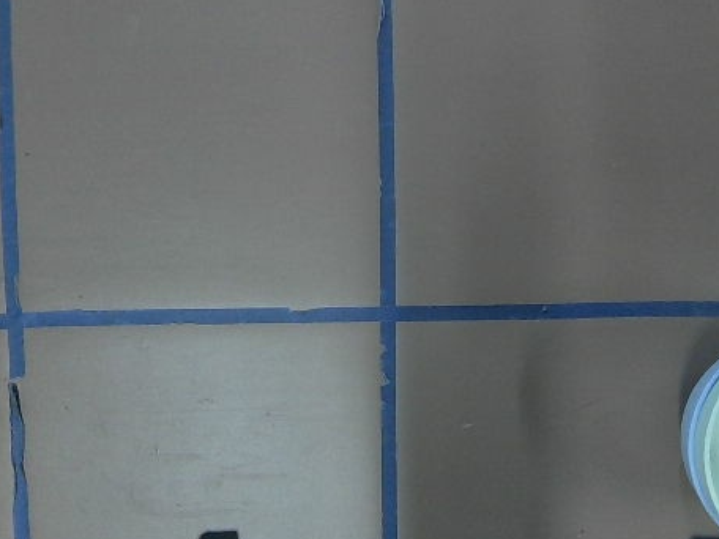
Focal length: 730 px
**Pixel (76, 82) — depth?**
19.0 in

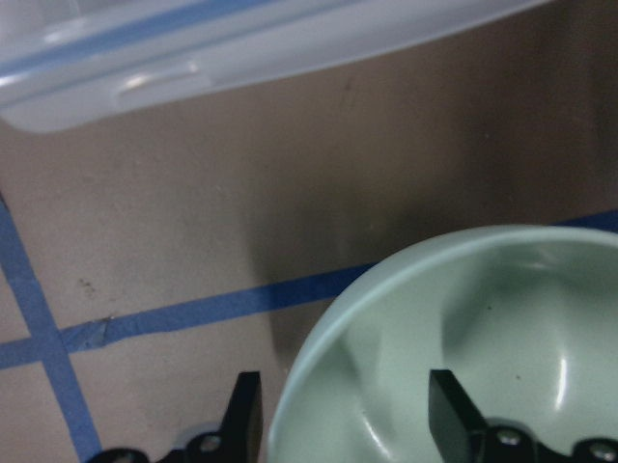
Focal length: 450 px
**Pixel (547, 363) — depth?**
6.7 in

